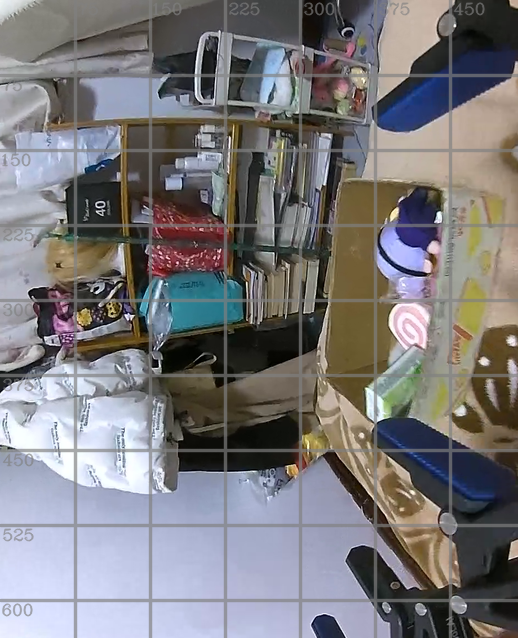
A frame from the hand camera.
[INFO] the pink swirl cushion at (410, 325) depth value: 347 mm
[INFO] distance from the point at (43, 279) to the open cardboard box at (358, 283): 1102 mm
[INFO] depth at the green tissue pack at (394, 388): 303 mm
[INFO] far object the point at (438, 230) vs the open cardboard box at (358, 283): The open cardboard box at (358, 283)
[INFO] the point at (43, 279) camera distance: 1039 mm
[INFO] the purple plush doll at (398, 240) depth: 292 mm
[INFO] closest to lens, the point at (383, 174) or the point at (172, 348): The point at (383, 174)
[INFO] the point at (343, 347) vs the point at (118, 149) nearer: The point at (343, 347)
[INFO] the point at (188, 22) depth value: 834 mm
